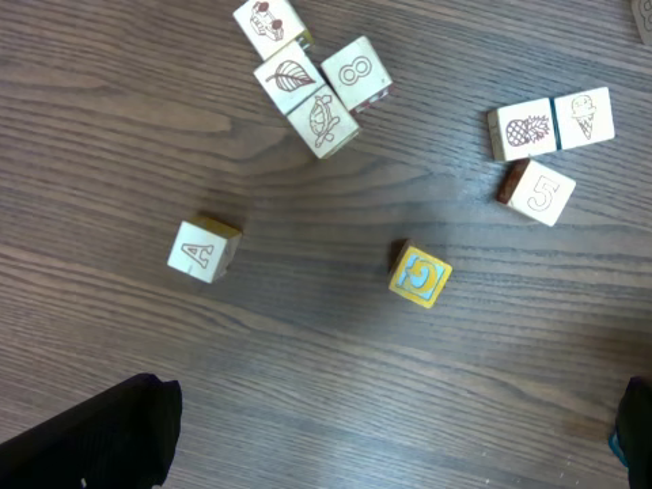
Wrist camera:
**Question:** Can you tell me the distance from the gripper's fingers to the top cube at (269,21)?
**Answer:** 22.4 cm

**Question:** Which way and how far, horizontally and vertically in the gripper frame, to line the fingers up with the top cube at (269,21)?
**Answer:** 6.2 cm to the left, 7.7 cm up

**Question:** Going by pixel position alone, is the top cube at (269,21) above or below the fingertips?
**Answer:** above

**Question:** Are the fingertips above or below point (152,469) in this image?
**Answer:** above

